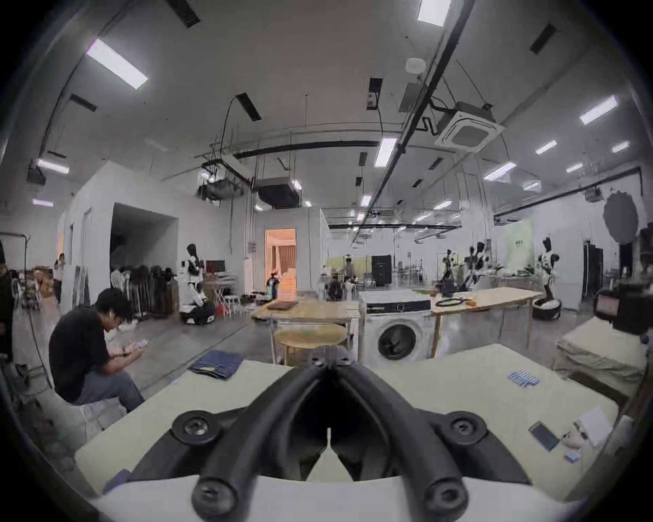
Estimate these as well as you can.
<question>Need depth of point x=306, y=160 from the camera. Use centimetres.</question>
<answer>Depth: 702.6 cm.</answer>
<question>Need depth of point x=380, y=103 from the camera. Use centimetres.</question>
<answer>Depth: 383.4 cm.</answer>
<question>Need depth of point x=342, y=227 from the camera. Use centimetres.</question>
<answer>Depth: 892.3 cm.</answer>
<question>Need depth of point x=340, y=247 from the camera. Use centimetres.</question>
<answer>Depth: 862.6 cm.</answer>
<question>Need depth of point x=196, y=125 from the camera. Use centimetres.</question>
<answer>Depth: 389.4 cm.</answer>
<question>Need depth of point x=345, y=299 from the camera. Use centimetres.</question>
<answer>Depth: 299.3 cm.</answer>
